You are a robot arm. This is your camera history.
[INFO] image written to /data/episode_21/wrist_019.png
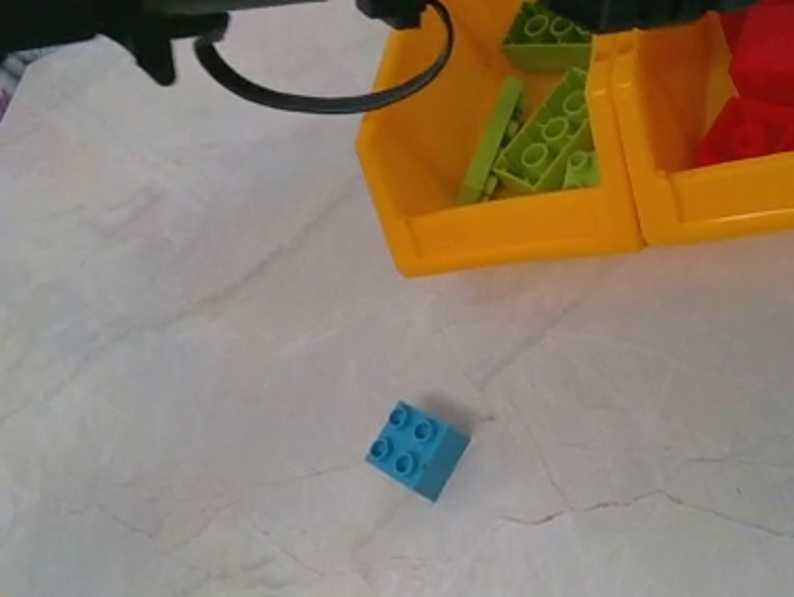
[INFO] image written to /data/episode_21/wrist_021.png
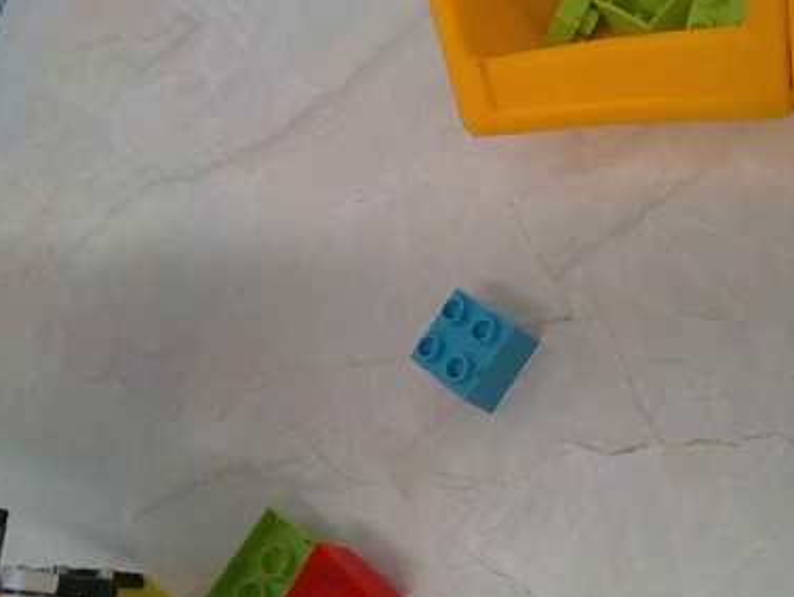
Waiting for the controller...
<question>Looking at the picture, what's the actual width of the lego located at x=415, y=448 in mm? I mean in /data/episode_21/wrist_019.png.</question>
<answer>36mm.</answer>
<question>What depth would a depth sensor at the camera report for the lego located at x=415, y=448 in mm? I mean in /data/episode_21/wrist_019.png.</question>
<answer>357mm.</answer>
